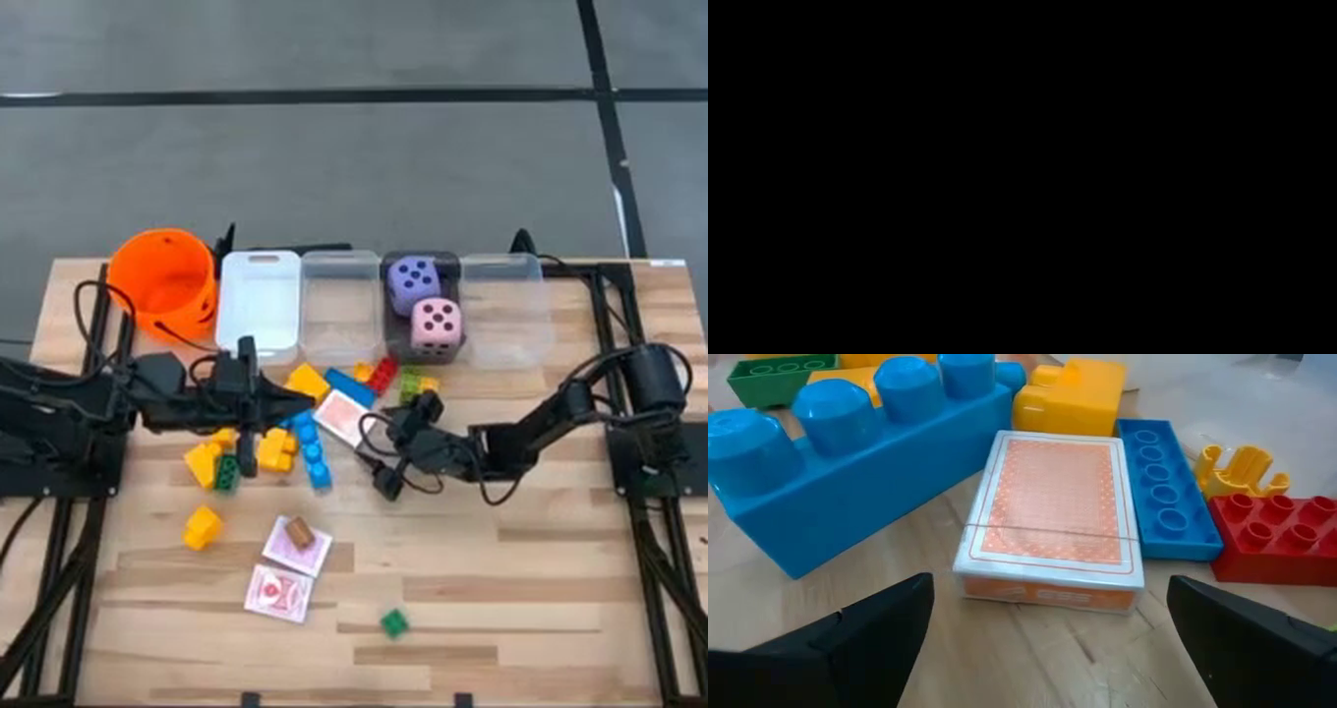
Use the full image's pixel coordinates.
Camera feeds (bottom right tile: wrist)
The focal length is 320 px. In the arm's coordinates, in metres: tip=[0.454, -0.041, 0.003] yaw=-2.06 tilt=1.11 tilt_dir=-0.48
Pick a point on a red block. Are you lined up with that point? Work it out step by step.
Red block: pixel (1273, 536)
Going straight down, the gripper lands at: (1054, 586)
Gap right in the image ≈ 0.086 m
Gap up in the image ≈ 0.021 m
Image right, in the arm's axes = (cos(yaw), sin(yaw)) = (cos(-2.06), sin(-2.06)) = (-0.470, -0.883)
Image up, in the arm's axes = (-sin(yaw), cos(yaw)) = (0.883, -0.470)
Move = gap right × image right + gap up × image up = 0.086 × (-0.470, -0.883) + 0.021 × (0.883, -0.470) = (-0.022, -0.086) m
New position = tip + move = (0.454, -0.041) + (-0.022, -0.086) = (0.432, -0.127) m
Distance to move = √((-0.022)² + (-0.086)²) = 0.089 m
Lined up (within 0.02 m)? 0.089 ≥ 0.02, so no
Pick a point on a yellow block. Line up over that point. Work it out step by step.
Yellow block: pixel (1072, 396)
Going straight down, the gripper lands at: (1054, 586)
Gap right in the image ≈ 0.016 m
Gap up in the image ≈ 0.110 m
Image right, in the arm's axes = (cos(yaw), sin(yaw)) = (cos(-2.06), sin(-2.06)) = (-0.470, -0.883)
Image up, in the arm's axes = (-sin(yaw), cos(yaw)) = (0.883, -0.470)
Move = gap right × image right + gap up × image up = 0.016 × (-0.470, -0.883) + 0.110 × (0.883, -0.470) = (0.090, -0.066) m
New position = tip + move = (0.454, -0.041) + (0.090, -0.066) = (0.544, -0.107) m
Distance to move = √(0.090² + (-0.066)²) = 0.112 m
Lined up to begin with (within 0.02 m)? 0.112 ≥ 0.02, so no
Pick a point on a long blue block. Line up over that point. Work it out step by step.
Long blue block: pixel (856, 448)
Going straight down, the gripper lands at: (1054, 586)
Gap right in the image ≈ -0.075 m
Gap up in the image ≈ 0.048 m
Image right, in the arm's axes = (cos(yaw), sin(yaw)) = (cos(-2.06), sin(-2.06)) = (-0.470, -0.883)
Image up, in the arm's axes = (-sin(yaw), cos(yaw)) = (0.883, -0.470)
Move = gap right × image right + gap up × image up = -0.075 × (-0.470, -0.883) + 0.048 × (0.883, -0.470) = (0.078, 0.044) m
New position = tip + move = (0.454, -0.041) + (0.078, 0.044) = (0.532, 0.003) m
Distance to move = √(0.078² + 0.044²) = 0.090 m
Lined up to begin with (within 0.02 m)? 0.090 ≥ 0.02, so no
